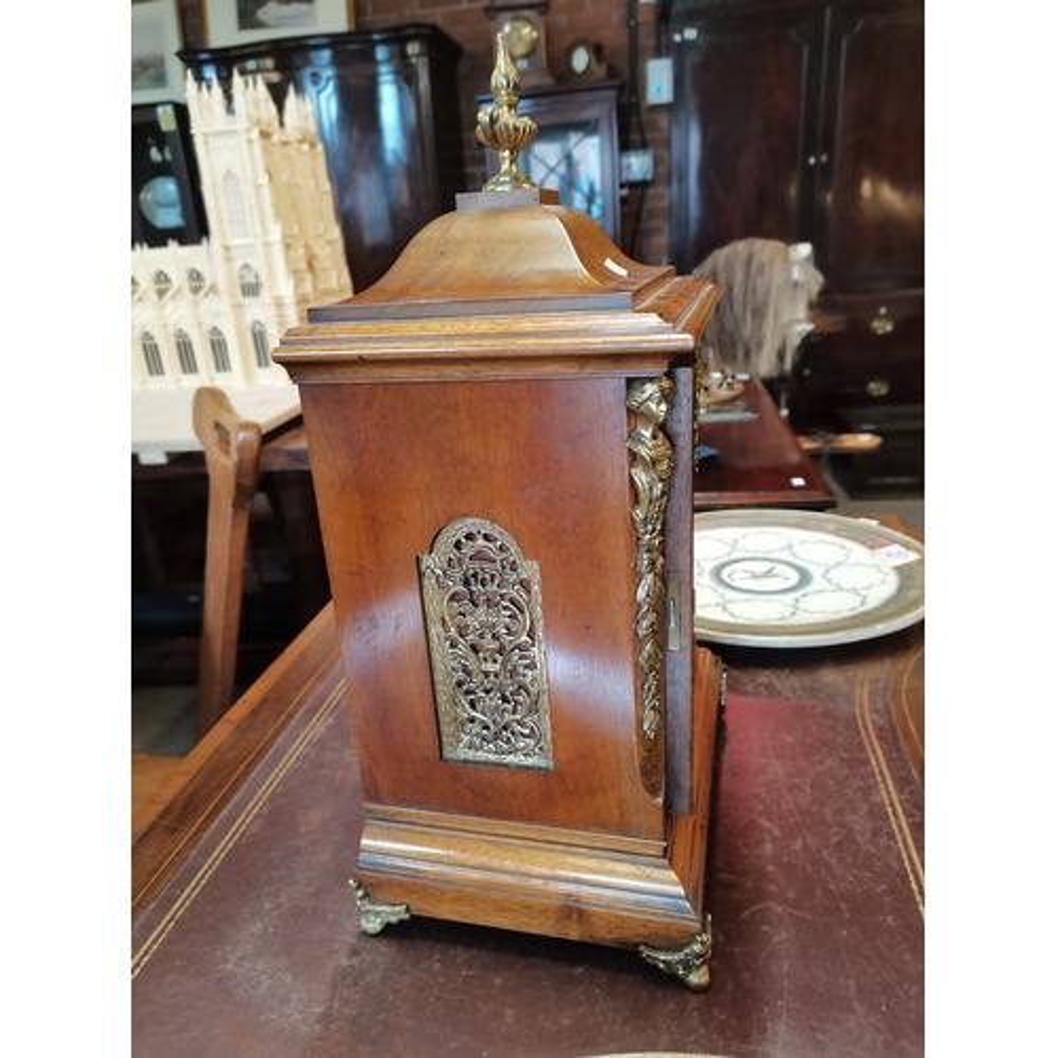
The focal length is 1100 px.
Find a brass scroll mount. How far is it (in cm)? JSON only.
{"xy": [650, 563], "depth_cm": 72.6}
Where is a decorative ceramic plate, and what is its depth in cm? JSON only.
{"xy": [803, 578], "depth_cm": 119.6}
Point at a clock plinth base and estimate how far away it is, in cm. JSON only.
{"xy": [559, 868], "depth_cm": 79.0}
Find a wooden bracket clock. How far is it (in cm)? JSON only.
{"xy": [517, 574], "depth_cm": 75.1}
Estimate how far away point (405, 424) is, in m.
0.729
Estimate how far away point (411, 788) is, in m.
0.827
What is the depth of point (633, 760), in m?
0.766
